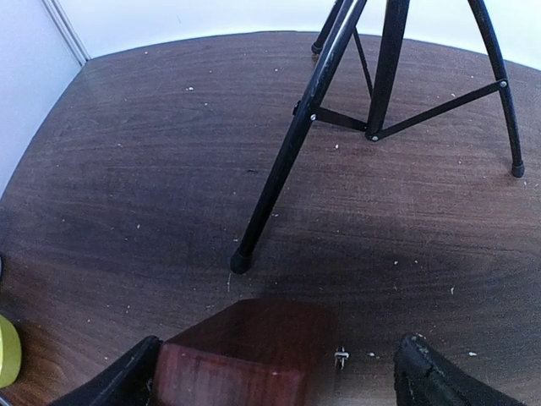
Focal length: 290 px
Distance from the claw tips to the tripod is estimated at 0.17 meters.
